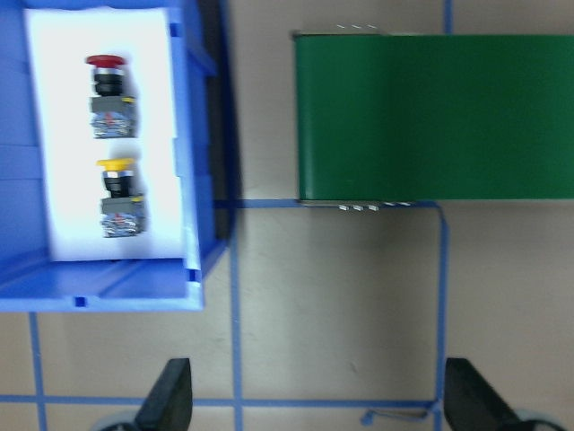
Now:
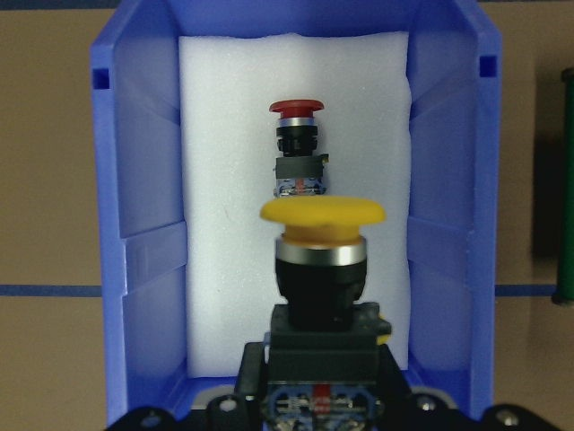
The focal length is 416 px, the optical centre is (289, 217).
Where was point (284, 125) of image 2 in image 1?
[95, 73]
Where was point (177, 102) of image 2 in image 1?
[24, 58]
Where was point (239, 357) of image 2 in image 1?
[85, 246]
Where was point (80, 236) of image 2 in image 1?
out of view
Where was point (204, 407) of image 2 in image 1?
on the gripper
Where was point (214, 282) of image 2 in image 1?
[63, 192]
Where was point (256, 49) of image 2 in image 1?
[80, 17]
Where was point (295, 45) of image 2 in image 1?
[108, 13]
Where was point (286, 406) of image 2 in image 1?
out of view
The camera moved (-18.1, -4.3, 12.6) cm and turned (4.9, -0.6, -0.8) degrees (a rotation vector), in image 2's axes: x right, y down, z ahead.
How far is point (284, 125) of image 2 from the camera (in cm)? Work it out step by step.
Match in image 1: (95, 73)
Lens distortion: small
Corrected for the turn = (95, 73) rotated by (-4.9, 0.6, 0.8) degrees = (107, 110)
Parallax in x = 107 - 284 = -177 px
Pixels from centre = 107 - 289 = -182 px
Depth = (focal length * move right - pixels from centre * move ahead) / parallax = (416 * (-18.1) - (-182) * 12.6) / (-177) = (-7529.6 - (-2293.2)) / (-177) = -5236.4 / (-177) = 29.6 cm
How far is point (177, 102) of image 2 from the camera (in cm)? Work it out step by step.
Match in image 1: (24, 58)
Lens distortion: small
Corrected for the turn = (24, 58) rotated by (-4.9, 0.6, 0.8) degrees = (39, 95)
Parallax in x = 39 - 177 = -138 px
Pixels from centre = 39 - 289 = -250 px
Depth = (focal length * move right - pixels from centre * move ahead) / parallax = (416 * (-18.1) - (-250) * 12.6) / (-138) = (-7529.6 - (-3150)) / (-138) = -4379.6 / (-138) = 31.7 cm
